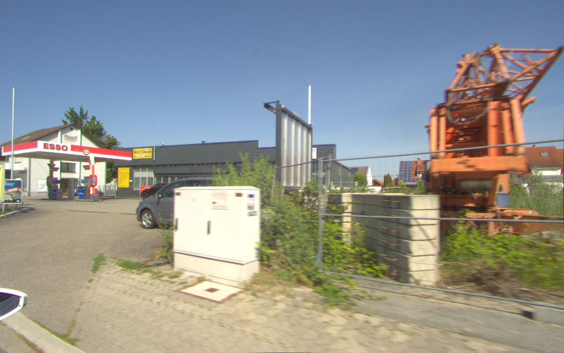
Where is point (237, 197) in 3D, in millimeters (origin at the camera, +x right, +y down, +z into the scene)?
(-675, 220, 4311)

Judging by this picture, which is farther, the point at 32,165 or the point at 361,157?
the point at 32,165

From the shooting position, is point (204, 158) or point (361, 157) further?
point (204, 158)

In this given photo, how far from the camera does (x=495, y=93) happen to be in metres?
4.93

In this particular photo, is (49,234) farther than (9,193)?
No

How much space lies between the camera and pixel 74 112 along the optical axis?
56471mm

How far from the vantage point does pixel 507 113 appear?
15.3 feet

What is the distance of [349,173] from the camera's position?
4161cm

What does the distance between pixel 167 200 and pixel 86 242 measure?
241 cm

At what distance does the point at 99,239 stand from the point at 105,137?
6060 cm

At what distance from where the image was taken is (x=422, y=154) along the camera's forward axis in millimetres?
4020

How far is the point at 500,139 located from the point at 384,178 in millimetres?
61768

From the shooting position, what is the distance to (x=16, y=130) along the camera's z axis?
17.7m

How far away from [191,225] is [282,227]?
1.59 meters

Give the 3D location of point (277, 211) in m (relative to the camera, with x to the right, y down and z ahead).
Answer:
(-0.11, 0.59, 5.90)

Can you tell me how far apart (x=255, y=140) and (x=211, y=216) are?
26.5 m

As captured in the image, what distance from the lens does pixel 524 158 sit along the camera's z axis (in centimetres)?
410

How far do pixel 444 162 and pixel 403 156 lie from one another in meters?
0.96

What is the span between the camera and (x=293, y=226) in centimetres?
577

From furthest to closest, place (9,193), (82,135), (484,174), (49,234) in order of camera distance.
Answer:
(82,135) → (9,193) → (49,234) → (484,174)

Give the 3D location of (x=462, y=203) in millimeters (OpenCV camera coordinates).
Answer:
(5631, 632, 9008)

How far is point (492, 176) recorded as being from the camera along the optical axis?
430cm

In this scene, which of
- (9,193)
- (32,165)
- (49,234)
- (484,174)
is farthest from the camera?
(32,165)
